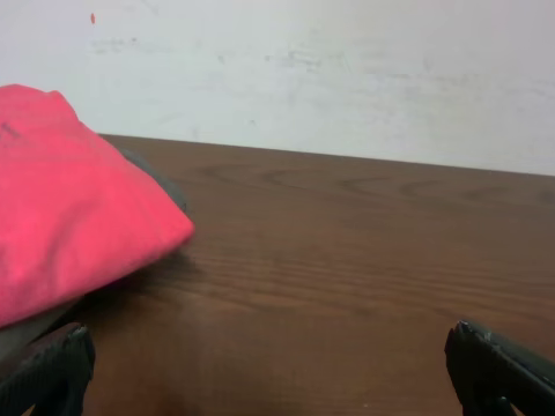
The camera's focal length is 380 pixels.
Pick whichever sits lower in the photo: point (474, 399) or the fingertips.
point (474, 399)

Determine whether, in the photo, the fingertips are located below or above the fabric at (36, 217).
below

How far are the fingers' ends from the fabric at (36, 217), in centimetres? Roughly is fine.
17 cm

